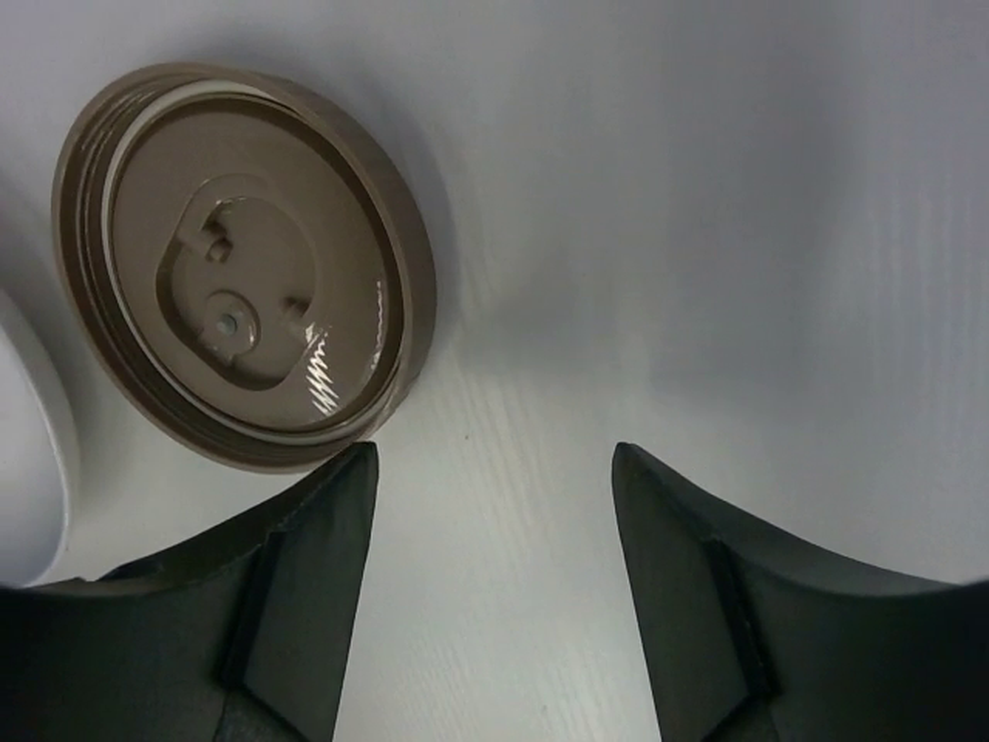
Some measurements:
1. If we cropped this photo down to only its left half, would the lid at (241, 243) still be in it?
yes
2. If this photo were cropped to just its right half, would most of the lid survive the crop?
no
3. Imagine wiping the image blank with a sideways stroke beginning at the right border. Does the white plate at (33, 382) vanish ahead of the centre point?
no
